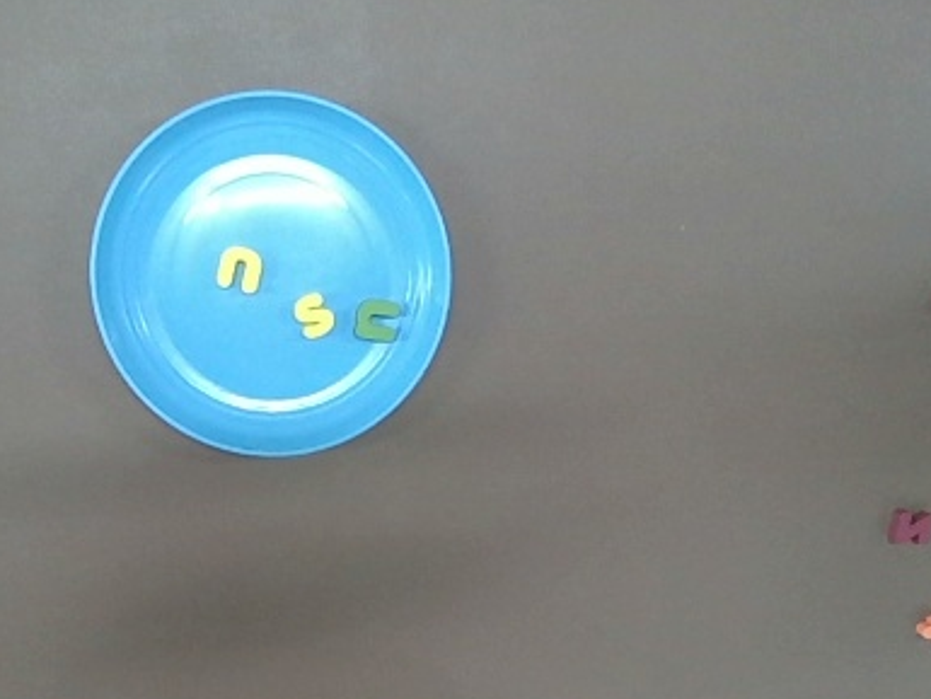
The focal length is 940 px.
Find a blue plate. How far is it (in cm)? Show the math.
Pixel: (269, 260)
Edge pixels: (270, 93), (270, 455)
Span in the image = 455 - 93 = 362 px
Physical span ≈ 19.7 cm
Distance = focal length * physical span / span in the image = 940 * 19.7 / 362 = 51.2 cm
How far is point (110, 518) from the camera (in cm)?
56.4
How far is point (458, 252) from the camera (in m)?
0.545
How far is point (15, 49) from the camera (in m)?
0.497
